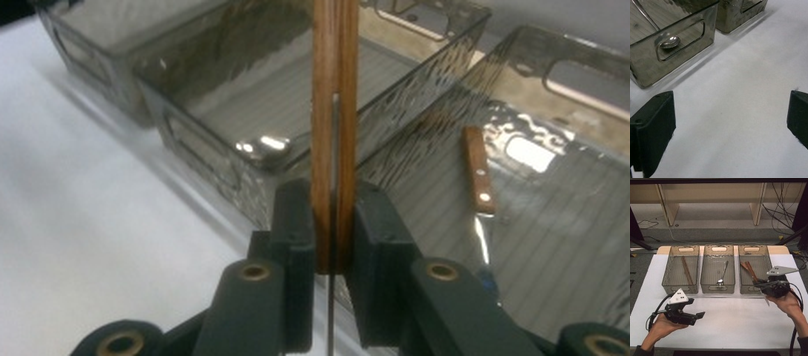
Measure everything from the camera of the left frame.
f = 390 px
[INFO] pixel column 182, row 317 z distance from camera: 9.2 inches
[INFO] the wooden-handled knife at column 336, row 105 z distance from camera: 3.2 inches
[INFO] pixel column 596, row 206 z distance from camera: 11.8 inches
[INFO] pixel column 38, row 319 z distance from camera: 8.9 inches
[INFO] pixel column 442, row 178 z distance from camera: 12.2 inches
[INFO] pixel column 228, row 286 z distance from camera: 2.5 inches
